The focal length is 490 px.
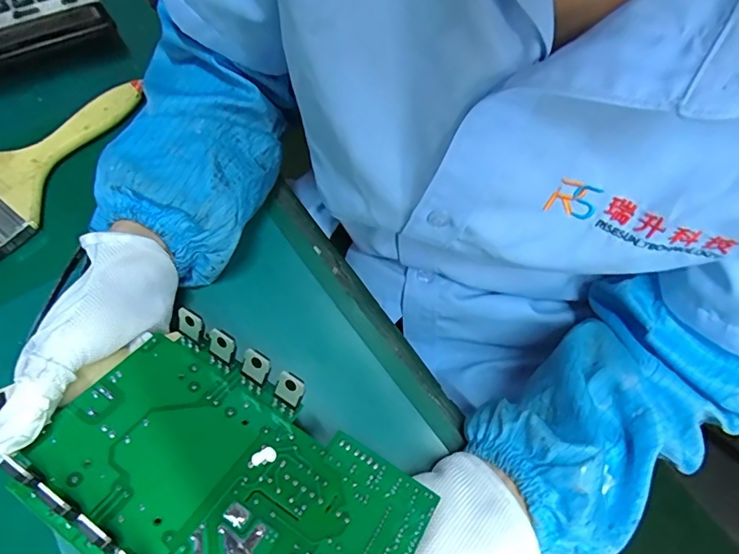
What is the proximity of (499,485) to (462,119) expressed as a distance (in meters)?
0.19

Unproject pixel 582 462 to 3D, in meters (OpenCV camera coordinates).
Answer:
(0.107, 0.095, 0.253)

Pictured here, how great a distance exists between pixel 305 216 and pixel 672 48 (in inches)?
9.99

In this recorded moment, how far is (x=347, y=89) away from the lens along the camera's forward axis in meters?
0.24

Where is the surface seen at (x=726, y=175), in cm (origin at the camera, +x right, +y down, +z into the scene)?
(14.8, -4.2, 22.1)

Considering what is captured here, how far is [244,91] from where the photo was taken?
355 millimetres

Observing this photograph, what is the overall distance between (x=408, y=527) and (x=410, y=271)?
0.21m

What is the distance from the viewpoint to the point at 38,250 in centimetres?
36.0

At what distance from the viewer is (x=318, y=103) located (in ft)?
0.85

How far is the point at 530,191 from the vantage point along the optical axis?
0.814 ft

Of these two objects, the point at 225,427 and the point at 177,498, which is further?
the point at 225,427

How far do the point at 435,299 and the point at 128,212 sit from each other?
230 mm

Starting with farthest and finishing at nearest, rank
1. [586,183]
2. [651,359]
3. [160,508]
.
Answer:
[651,359] → [586,183] → [160,508]

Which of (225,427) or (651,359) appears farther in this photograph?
(651,359)

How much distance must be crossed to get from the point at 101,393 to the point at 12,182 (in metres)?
0.22

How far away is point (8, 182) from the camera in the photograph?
354 mm

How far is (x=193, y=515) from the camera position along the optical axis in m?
0.21

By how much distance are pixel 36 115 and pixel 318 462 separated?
404 mm

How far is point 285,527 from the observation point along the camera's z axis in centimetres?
22.0

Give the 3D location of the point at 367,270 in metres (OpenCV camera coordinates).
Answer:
(-0.003, -0.005, 0.417)

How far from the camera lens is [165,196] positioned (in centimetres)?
29.5

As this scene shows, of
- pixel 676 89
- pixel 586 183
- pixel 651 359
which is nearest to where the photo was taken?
pixel 676 89

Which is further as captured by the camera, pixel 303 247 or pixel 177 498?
pixel 303 247
